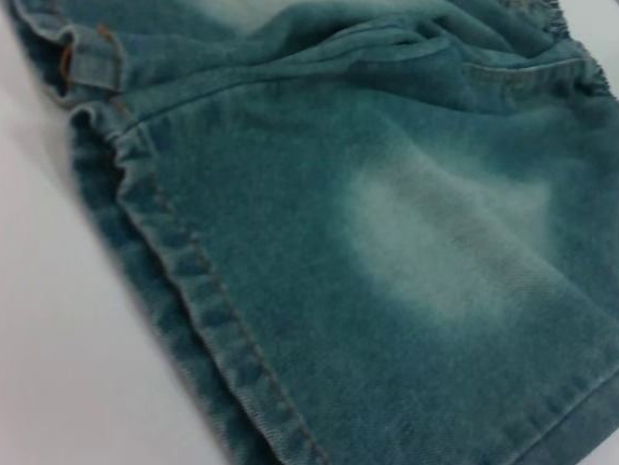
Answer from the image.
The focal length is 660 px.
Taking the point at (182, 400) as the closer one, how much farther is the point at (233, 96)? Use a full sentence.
Compared with the point at (182, 400), the point at (233, 96) is farther from the lens by 0.060 metres.
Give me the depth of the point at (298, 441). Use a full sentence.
As far as I can tell, the point at (298, 441) is 0.193 metres from the camera.
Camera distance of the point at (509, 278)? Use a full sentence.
The point at (509, 278) lies at roughly 0.289 metres from the camera.
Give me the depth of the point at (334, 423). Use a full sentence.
From where the picture was taken, the point at (334, 423) is about 0.202 metres away.
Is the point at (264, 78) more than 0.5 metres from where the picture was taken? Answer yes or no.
no
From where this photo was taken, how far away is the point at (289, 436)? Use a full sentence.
The z-distance from the camera to the point at (289, 436) is 0.192 metres.
